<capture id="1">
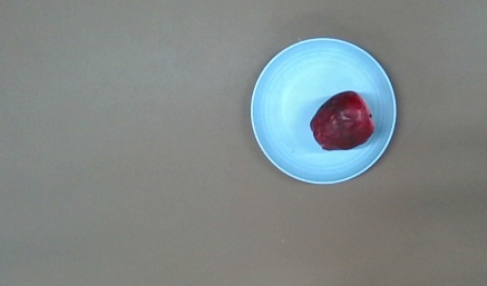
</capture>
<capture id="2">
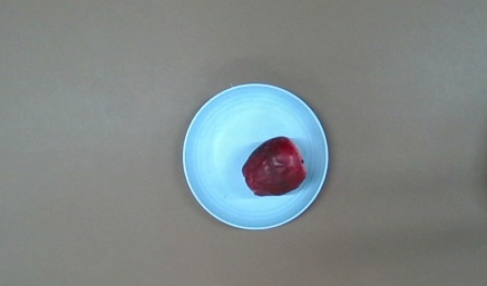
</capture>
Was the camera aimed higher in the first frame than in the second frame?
No

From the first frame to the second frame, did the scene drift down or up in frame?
Down

